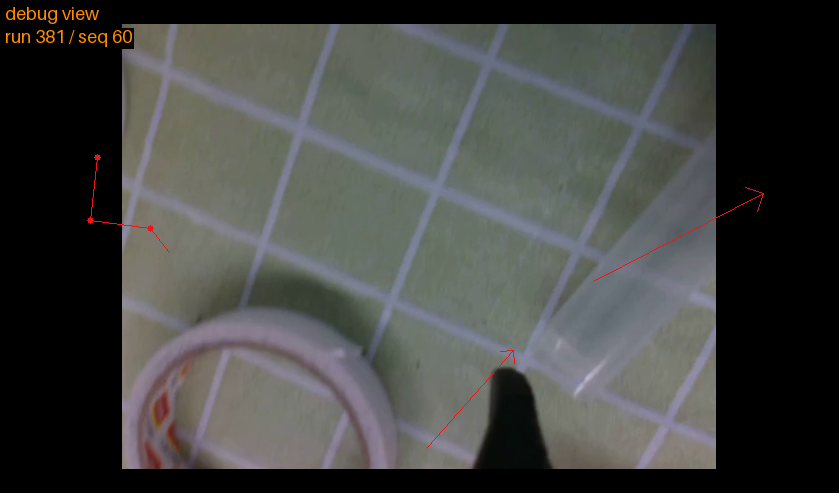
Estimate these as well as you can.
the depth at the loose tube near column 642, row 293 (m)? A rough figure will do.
The camera is 0.18 meters from the loose tube near column 642, row 293.
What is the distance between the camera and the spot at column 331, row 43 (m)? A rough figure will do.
The spot at column 331, row 43 sits about 0.18 meters away.
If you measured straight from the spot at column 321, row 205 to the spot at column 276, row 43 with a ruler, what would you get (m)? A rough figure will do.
About 0.05 meters apart.
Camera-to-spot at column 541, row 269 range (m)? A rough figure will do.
I'd estimate 0.18 meters.
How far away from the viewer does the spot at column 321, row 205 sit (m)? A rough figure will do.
Estimated at 0.19 meters.
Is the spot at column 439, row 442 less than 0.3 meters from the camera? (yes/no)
yes
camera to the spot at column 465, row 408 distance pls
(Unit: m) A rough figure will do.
It's roughly 0.20 meters from the lens.
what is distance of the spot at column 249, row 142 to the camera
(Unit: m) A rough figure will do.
Estimated at 0.19 meters.
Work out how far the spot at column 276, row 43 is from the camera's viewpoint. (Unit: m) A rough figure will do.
Roughly 0.18 meters.
